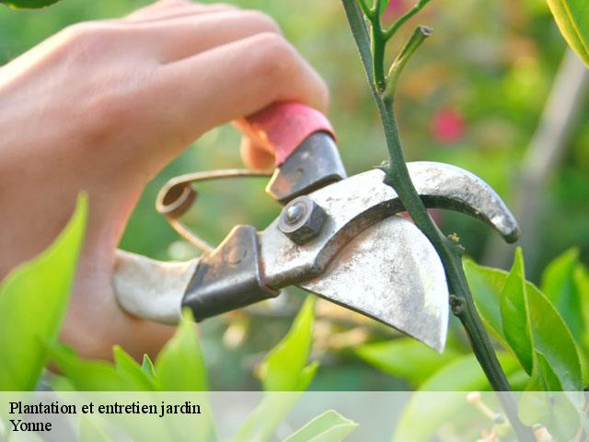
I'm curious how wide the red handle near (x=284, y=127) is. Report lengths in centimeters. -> roughly 2.3 centimeters
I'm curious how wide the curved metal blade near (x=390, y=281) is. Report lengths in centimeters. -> roughly 3.1 centimeters
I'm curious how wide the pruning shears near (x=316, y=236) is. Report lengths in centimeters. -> roughly 6.6 centimeters
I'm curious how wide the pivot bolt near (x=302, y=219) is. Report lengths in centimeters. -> roughly 1.5 centimeters
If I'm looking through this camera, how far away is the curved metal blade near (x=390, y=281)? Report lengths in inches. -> It's 16.8 inches away.
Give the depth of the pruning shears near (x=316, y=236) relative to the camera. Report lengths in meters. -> I'd say 0.467 meters.
